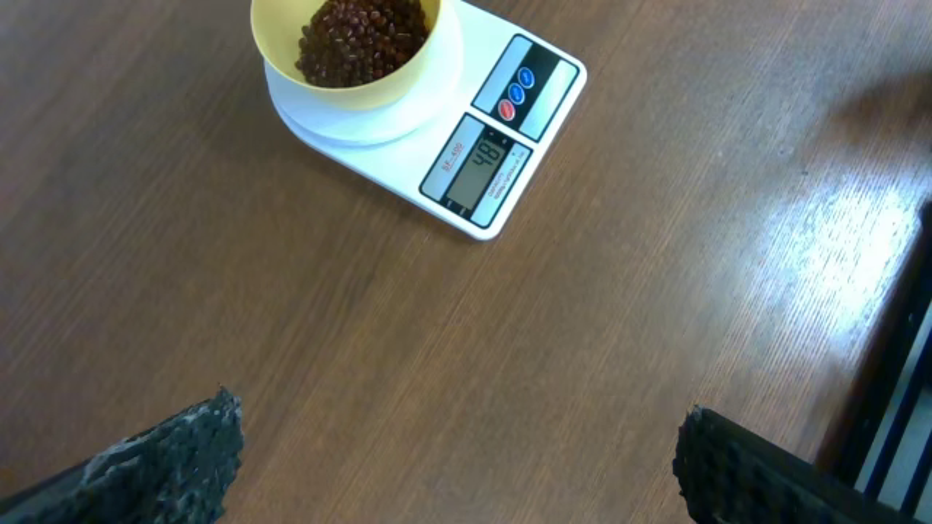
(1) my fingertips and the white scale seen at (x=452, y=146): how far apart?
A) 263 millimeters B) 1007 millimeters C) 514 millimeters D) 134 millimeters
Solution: A
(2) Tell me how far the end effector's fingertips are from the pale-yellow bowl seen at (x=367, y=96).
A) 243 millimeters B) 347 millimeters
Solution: A
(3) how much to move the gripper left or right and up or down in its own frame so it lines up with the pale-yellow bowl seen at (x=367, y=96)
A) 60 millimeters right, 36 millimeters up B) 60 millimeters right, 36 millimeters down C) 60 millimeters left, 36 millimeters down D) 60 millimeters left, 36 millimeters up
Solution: D
